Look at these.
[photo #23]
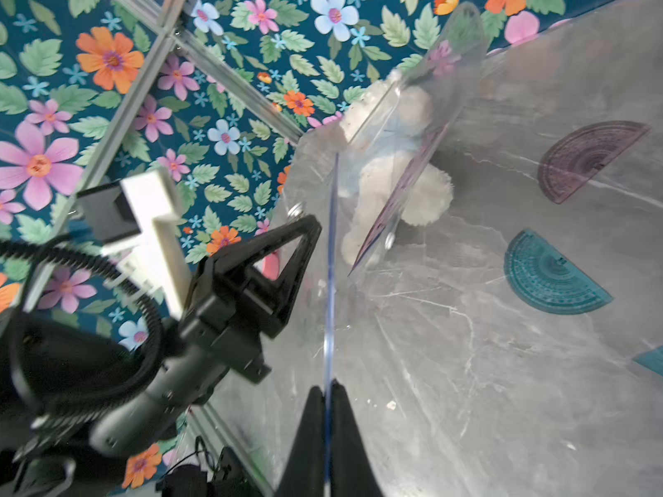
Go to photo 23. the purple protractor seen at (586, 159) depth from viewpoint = 31.4 cm.
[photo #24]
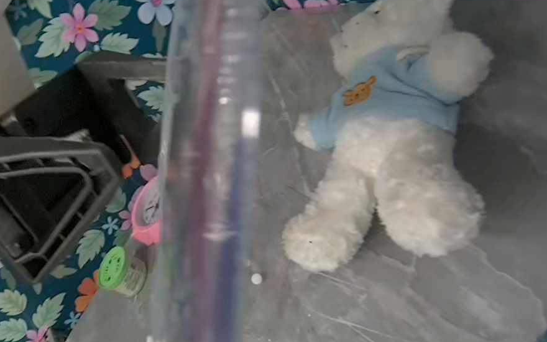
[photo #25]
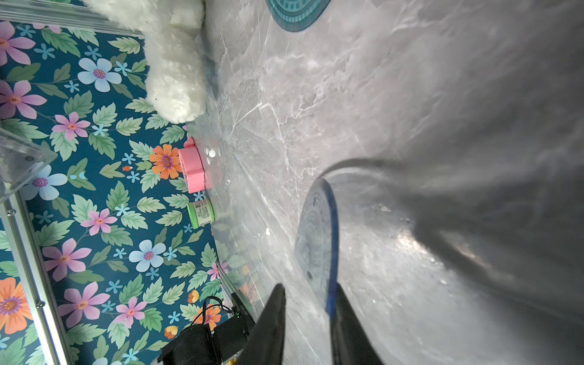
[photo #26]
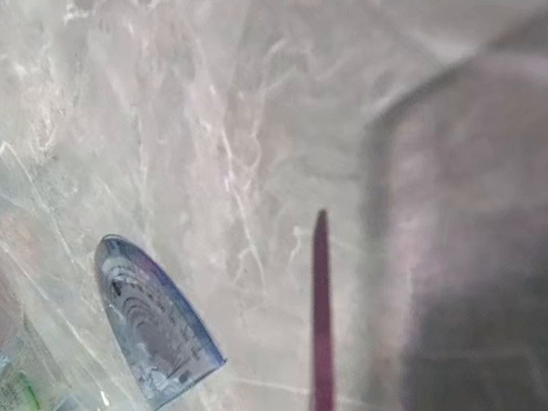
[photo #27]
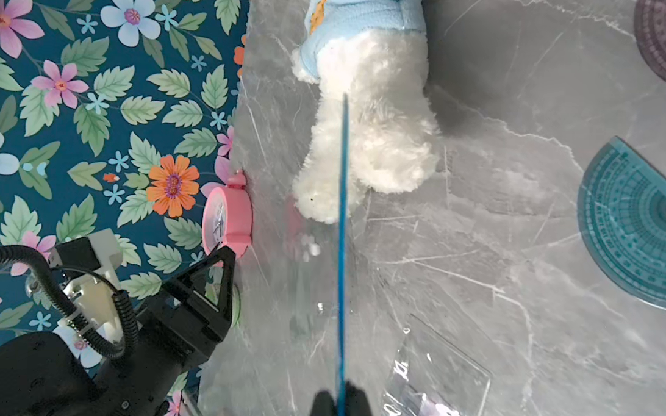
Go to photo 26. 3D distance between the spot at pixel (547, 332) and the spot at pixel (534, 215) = 1.5 cm.
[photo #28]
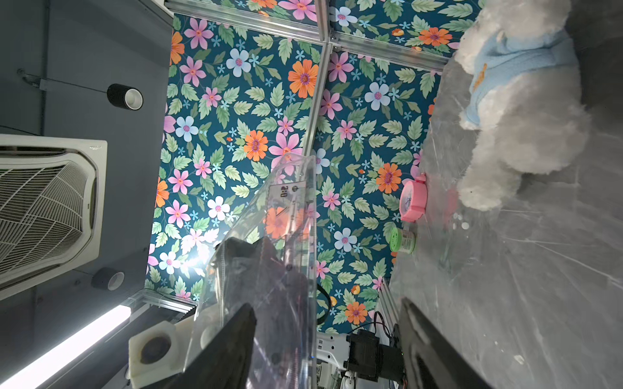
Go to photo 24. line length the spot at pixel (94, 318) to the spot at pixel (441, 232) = 59.1 cm.
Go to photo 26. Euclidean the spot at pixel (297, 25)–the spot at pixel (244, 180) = 3.5 cm.
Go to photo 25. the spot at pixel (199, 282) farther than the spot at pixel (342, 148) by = 58.7 cm.
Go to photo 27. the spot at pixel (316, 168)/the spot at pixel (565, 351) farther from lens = The spot at pixel (316, 168).
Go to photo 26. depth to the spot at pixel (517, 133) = 6.0 cm.
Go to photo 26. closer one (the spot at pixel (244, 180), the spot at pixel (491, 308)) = The spot at pixel (491, 308).
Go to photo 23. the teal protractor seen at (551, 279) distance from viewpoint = 30.0 cm.
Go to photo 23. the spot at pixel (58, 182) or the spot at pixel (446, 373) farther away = The spot at pixel (58, 182).
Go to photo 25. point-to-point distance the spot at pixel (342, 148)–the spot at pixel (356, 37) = 5.3 cm.
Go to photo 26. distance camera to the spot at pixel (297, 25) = 7.9 cm.
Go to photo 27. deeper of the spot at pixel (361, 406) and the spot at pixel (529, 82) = The spot at pixel (529, 82).
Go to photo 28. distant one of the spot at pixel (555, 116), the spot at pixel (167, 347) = The spot at pixel (555, 116).
